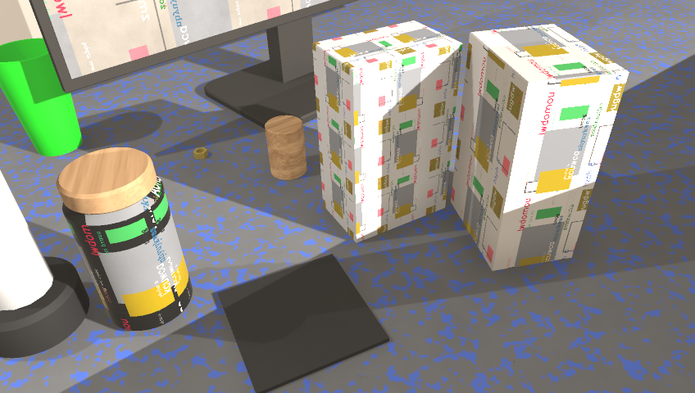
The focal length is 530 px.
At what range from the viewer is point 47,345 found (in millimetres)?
363

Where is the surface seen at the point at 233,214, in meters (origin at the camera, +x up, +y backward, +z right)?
(-0.016, -0.488, -0.105)

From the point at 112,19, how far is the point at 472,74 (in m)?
0.339

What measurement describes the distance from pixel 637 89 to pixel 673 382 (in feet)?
1.481

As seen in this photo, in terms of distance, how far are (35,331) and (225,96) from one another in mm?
384

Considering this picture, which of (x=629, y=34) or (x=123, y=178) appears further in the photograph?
(x=629, y=34)

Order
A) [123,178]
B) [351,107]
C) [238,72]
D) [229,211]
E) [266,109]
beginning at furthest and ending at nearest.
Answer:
[238,72] → [266,109] → [229,211] → [351,107] → [123,178]

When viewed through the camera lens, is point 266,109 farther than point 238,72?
No

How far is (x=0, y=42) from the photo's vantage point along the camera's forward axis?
7.673 feet

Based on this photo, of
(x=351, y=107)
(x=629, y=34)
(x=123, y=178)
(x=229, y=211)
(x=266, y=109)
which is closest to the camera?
(x=123, y=178)

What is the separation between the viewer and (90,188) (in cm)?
31.2

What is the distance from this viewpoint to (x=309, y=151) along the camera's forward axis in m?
0.574

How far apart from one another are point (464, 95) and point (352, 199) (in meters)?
0.123

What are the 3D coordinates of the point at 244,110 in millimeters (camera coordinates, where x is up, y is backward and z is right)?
(104, -633, -123)

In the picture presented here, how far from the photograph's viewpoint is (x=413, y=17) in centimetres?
92.0

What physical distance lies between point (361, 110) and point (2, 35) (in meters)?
2.567

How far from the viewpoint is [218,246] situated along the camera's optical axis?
0.452m

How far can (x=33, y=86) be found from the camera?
525 mm

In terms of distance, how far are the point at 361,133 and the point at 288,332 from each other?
0.152m

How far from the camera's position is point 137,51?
20.81 inches

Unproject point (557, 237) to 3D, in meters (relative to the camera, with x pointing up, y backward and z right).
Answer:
(-0.032, -0.412, 0.164)

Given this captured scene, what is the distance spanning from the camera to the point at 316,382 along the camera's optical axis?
34.3 centimetres
